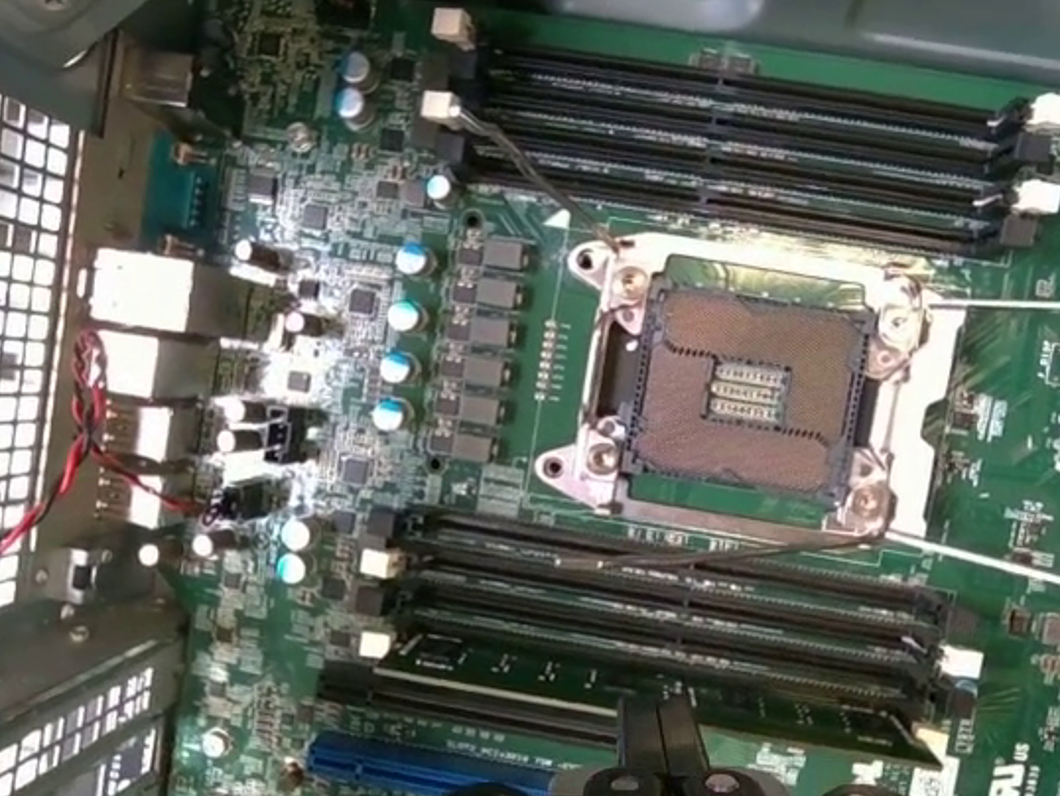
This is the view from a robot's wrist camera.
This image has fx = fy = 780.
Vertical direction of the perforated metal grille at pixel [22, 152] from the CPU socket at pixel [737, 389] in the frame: up
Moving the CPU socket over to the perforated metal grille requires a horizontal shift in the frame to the left.
